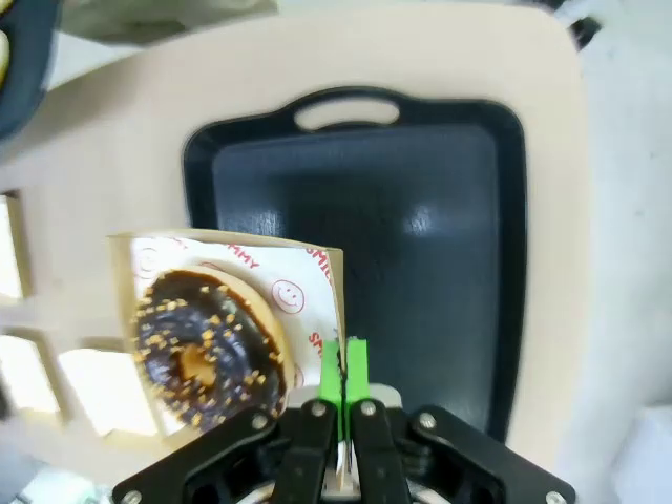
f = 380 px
The cardboard box at (314, 268) appears at a camera distance of 154 mm.
From the camera's viewpoint, the closer of the black tray at (432, 210) and the dark chocolate donut at (206, 347) is the dark chocolate donut.
The picture puts the spot at (309, 470) at a depth of 76 mm.
From the lens, the spot at (384, 308) is about 336 mm away.
